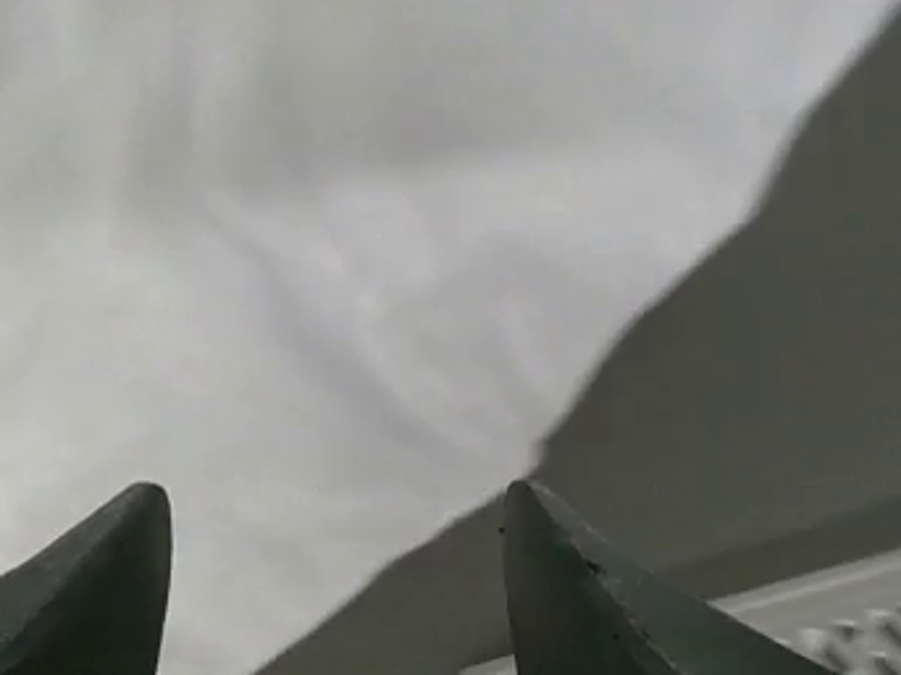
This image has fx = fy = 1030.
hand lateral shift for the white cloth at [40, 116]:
Left: 6.2 cm
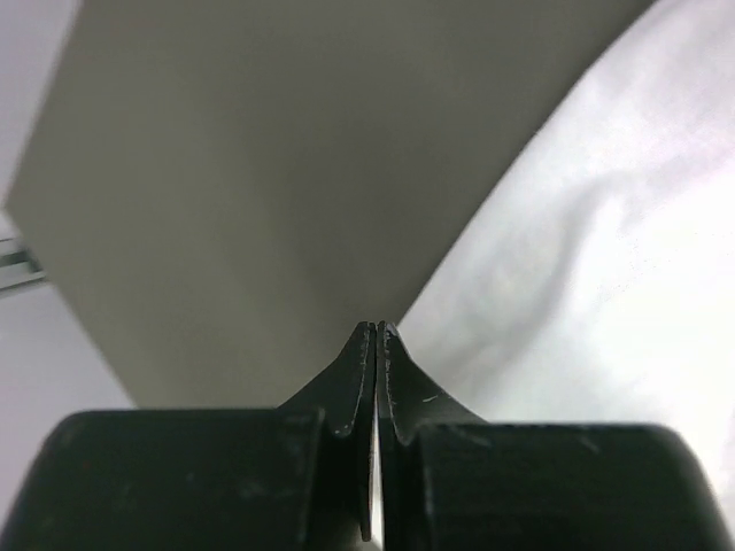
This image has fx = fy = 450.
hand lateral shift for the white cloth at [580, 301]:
Right: 5.9 cm
